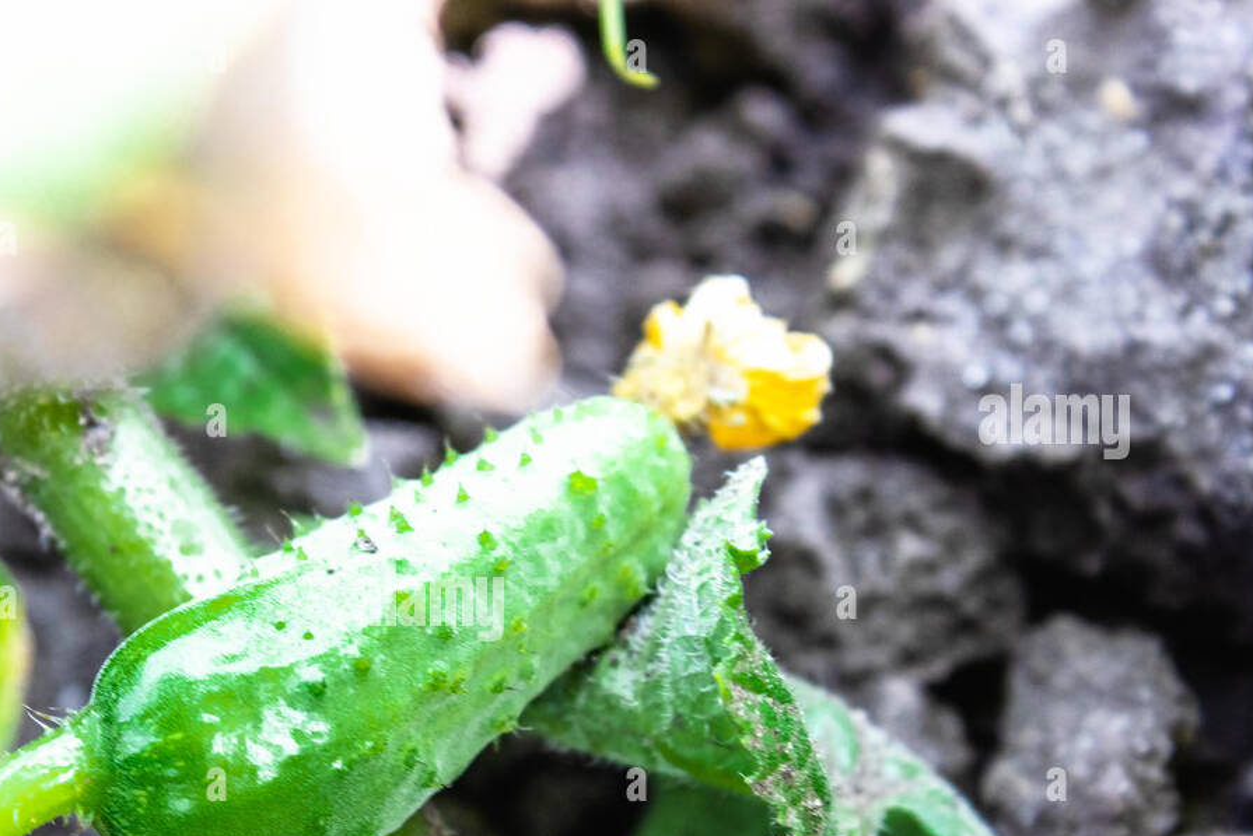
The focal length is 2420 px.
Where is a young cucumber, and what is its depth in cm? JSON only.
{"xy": [380, 649], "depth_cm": 19.6}
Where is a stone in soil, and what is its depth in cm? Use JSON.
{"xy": [1088, 763], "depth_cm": 24.2}
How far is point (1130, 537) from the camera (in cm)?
24.7
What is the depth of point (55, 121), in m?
0.13
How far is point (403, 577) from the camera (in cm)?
20.0
